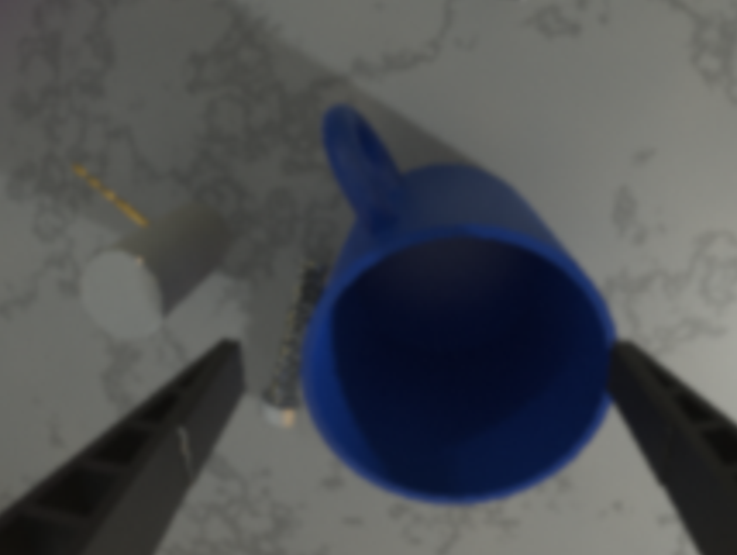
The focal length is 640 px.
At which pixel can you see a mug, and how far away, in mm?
(449, 332), 274 mm

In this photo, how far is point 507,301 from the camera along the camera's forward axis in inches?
10.54

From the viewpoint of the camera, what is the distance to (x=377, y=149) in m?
0.225

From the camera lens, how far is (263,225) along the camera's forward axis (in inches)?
10.63

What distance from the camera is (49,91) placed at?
0.260m

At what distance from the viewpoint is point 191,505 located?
12.71 inches

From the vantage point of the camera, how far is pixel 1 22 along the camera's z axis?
0.252 metres

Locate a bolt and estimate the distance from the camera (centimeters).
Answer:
[287, 370], 27.5 centimeters

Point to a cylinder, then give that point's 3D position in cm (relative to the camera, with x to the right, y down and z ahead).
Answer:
(153,270), at (-6.9, 0.0, 19.7)
